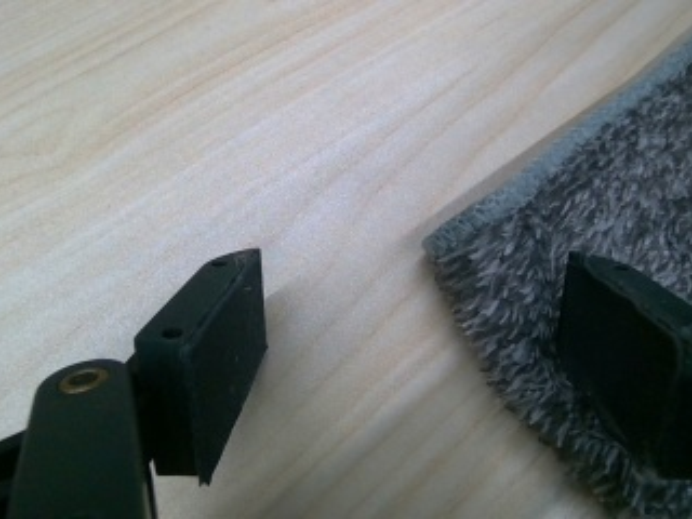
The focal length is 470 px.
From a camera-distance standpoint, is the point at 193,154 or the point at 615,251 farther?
the point at 193,154

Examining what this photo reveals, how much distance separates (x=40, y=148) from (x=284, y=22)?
7.5 cm

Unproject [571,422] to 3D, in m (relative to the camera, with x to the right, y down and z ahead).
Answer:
(0.045, 0.032, 0.090)

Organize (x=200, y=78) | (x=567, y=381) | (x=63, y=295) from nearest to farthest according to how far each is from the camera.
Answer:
(x=567, y=381) < (x=63, y=295) < (x=200, y=78)

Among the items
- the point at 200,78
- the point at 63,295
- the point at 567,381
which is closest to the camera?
the point at 567,381

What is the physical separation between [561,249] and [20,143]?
0.442ft

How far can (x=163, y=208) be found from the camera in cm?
11.9

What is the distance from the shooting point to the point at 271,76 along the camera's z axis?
133mm

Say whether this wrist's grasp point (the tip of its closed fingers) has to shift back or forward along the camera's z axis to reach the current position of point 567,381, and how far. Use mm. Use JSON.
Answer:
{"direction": "back", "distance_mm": 24}

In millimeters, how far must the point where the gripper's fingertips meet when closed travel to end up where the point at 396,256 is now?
10

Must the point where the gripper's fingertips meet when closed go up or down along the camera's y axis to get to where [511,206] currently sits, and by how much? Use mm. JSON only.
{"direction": "up", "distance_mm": 19}

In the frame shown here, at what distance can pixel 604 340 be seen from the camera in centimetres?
7.7

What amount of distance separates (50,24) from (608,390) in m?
0.17

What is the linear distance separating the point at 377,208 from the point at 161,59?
7.5 cm

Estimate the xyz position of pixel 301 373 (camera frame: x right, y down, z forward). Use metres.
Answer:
(-0.010, 0.026, 0.107)

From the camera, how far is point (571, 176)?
106mm

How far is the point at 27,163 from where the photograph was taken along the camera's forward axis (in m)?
0.12

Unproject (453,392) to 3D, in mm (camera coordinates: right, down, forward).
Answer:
(25, 30, 106)

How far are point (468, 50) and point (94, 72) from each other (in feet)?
0.35

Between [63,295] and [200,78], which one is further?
[200,78]

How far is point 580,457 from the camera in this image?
90 millimetres

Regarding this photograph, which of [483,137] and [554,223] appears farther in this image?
[483,137]

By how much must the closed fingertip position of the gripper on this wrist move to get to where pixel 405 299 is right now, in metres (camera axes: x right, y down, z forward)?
(-0.002, 0.002, 0.000)

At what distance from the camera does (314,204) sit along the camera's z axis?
121 mm

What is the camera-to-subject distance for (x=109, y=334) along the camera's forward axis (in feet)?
0.36

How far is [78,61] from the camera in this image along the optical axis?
13.3cm

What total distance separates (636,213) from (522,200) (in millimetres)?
27
